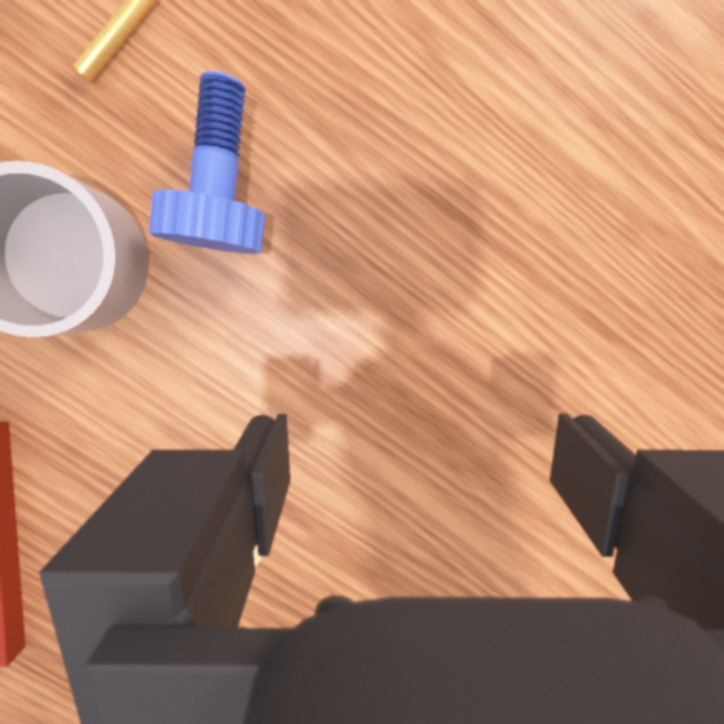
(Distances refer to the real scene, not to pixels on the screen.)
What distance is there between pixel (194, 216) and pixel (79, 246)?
7 centimetres
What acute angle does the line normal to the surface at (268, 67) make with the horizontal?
90 deg
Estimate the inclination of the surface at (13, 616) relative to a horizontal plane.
90 deg
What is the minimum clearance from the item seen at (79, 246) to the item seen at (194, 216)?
1 centimetre
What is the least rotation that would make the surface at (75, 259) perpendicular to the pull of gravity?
0 deg
